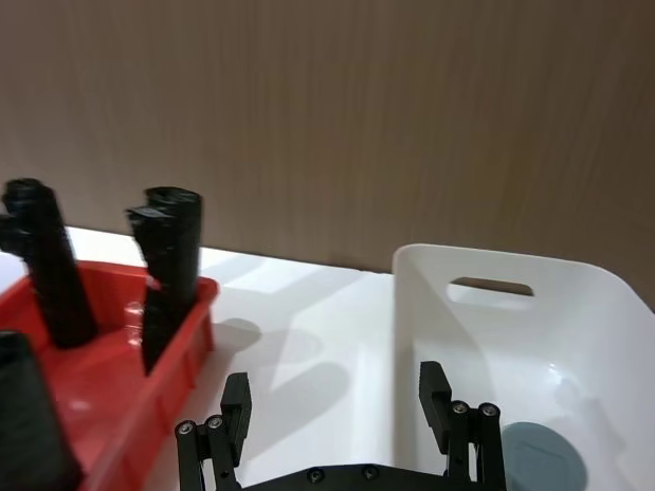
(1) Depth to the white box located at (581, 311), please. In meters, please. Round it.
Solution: 0.38 meters.
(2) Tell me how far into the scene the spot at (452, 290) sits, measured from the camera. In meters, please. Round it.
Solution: 0.51 meters.
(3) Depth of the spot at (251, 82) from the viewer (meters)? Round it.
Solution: 0.45 meters.
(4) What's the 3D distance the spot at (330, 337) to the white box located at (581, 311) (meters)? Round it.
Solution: 0.24 meters.
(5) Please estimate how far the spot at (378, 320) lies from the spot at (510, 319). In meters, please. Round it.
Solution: 0.14 meters.
